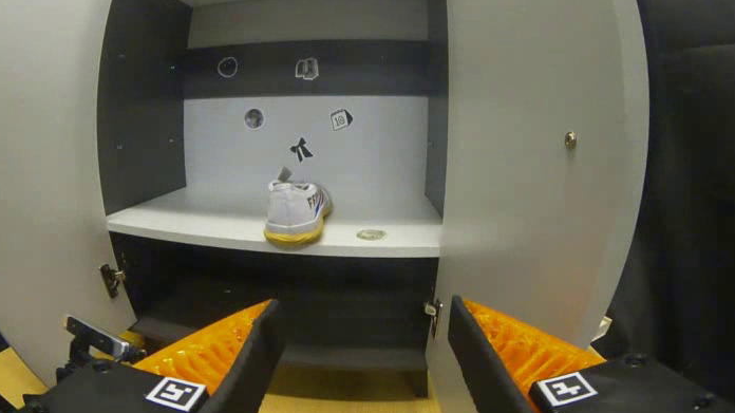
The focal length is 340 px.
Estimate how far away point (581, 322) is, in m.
0.105
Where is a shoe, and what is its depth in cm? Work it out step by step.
Pixel: (299, 201)
Edge pixels: (269, 201), (324, 223)
Size in pixels = √((324 - 269)² + (223 - 201)²) = 59 px
Actual size ≈ 6.6 cm
Depth = focal length · actual size / size in pixels = 340 · 6.6 / 59 = 38.0 cm
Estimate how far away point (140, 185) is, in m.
0.456
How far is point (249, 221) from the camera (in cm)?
42.7
